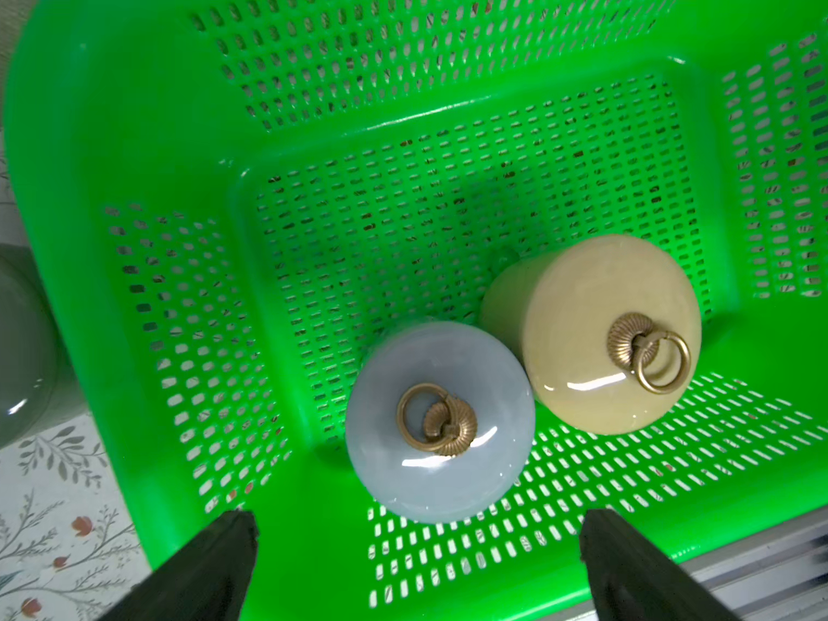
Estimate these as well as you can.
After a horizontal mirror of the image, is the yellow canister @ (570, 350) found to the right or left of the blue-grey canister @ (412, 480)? Left
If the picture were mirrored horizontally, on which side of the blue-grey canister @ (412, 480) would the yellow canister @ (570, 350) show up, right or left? Left
